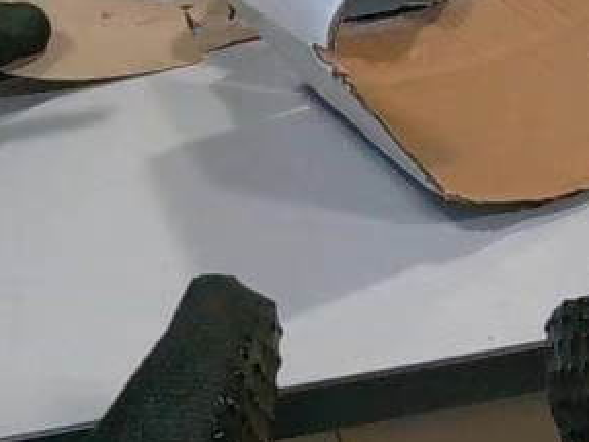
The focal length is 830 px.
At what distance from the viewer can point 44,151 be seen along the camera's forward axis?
0.954ft

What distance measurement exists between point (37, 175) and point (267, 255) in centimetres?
9.2

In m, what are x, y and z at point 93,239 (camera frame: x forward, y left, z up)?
(0.245, 0.058, -0.006)

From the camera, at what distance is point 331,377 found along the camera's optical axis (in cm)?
19.0

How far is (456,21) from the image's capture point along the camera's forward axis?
330mm

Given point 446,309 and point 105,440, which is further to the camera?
point 446,309

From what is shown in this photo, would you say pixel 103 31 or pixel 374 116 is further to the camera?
pixel 103 31

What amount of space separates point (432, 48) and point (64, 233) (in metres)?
0.155

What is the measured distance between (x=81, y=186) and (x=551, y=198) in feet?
0.476

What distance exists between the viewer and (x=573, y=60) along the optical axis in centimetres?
29.4

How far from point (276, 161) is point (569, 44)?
12.1cm

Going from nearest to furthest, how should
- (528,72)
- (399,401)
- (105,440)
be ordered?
(105,440) → (399,401) → (528,72)

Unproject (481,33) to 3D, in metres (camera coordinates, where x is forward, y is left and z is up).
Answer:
(0.320, -0.073, 0.072)

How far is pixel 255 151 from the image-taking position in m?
0.277

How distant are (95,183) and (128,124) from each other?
38 mm

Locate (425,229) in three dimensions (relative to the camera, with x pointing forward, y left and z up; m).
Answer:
(0.234, -0.037, -0.002)

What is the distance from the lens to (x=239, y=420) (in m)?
0.075

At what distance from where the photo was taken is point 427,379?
0.633ft

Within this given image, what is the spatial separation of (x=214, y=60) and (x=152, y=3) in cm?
5.8

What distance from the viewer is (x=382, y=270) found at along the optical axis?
0.220 meters

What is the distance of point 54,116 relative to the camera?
0.312 meters

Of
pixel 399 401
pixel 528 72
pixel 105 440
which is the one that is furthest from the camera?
pixel 528 72
